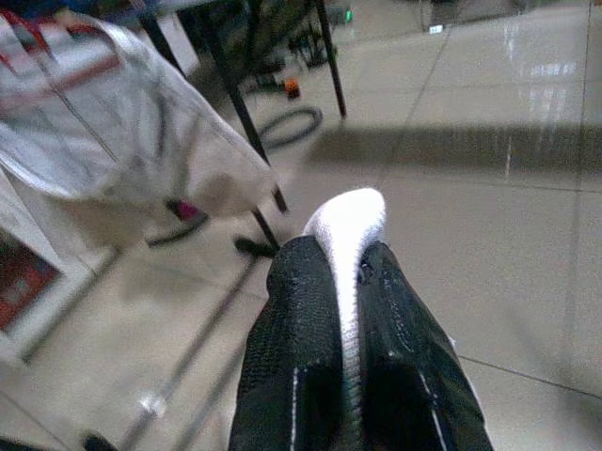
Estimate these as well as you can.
which farther point (51,157) or point (221,183):
Point (221,183)
lens-to-point (46,41) distance:
57.2 cm
distance camera to point (222,207):
82.5 cm
distance from camera to point (62,90):
61.5 cm
Distance (point (526,406), point (221,183)):
73.7 cm
